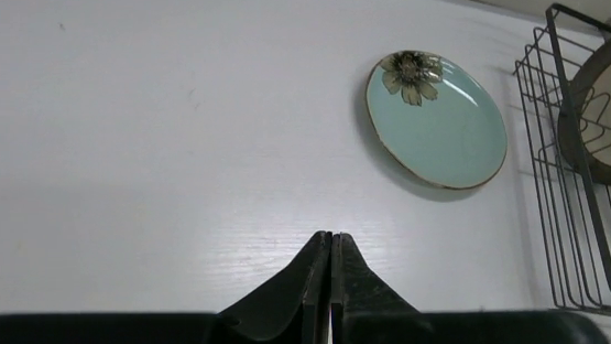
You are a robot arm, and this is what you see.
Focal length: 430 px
Dragging the pale teal plate at (436, 119) to the right in the image: toward the centre or away from the centre? -> away from the centre
Would you disagree or agree with calling it a mistake to say the flower at (412, 71) is right of the gripper from the camera's view? -> disagree
The flower at (412, 71) would fall on which page of a book spread, left or right, if the image is printed mirrored? -> left
